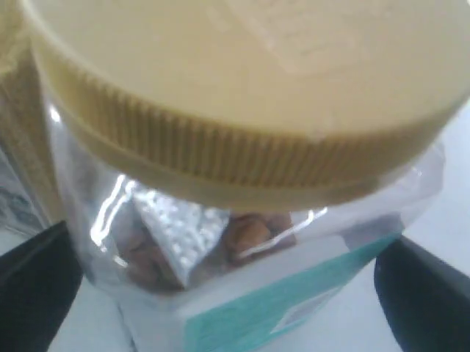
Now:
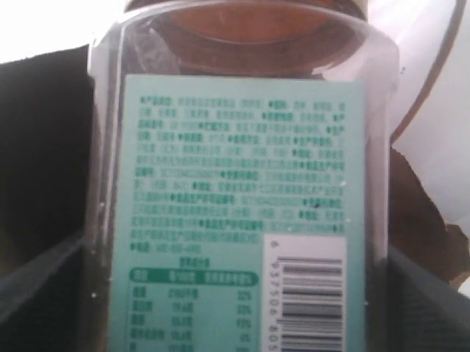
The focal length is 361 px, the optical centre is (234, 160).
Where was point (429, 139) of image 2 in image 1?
out of view
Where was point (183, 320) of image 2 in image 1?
moved
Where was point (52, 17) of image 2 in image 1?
out of view
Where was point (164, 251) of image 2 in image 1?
moved
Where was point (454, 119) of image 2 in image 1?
out of view
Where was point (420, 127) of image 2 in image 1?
out of view
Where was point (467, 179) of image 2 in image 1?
out of view
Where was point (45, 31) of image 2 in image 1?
out of view
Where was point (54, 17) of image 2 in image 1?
out of view
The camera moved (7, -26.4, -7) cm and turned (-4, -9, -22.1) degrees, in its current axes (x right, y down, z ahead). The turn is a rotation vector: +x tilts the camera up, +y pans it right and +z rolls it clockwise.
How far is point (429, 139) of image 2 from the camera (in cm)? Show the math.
In image 1: out of view, so can't triangulate
Estimated depth ≈ 54.8 cm
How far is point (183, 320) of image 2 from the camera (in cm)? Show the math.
In image 1: it moved, so can't triangulate
Estimated depth ≈ 6.3 cm
